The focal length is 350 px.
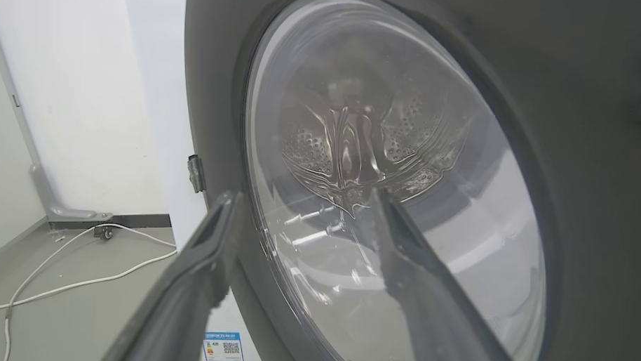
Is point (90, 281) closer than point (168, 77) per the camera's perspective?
No

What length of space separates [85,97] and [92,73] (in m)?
0.08

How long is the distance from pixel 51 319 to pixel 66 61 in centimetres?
69.6

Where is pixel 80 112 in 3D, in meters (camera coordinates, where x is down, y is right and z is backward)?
(-0.204, -0.726, -1.013)

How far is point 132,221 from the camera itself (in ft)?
3.84

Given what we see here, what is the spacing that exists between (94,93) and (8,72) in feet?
0.84

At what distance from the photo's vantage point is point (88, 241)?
1110 mm

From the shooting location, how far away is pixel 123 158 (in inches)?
42.29

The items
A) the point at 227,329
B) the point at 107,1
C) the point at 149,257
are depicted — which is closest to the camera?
the point at 227,329

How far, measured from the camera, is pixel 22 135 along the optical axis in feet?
3.36

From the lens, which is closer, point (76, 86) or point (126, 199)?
point (76, 86)

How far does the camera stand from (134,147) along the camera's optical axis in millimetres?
1059

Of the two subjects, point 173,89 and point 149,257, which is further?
point 149,257

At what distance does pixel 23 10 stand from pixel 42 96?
23.8cm

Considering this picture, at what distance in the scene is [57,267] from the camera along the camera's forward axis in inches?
38.81

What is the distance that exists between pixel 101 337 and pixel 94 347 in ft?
0.10

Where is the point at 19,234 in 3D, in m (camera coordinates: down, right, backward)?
(0.166, -0.918, -1.008)

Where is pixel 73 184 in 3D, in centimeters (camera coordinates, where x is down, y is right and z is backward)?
(1.3, -81.5, -111.0)

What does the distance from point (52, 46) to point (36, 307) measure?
0.71 m

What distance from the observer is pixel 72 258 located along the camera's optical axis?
3.375ft

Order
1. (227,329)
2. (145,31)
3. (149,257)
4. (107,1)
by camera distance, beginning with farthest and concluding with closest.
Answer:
(149,257)
(107,1)
(227,329)
(145,31)

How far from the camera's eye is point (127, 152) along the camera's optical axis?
106.6cm

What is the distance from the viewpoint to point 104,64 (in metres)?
0.95
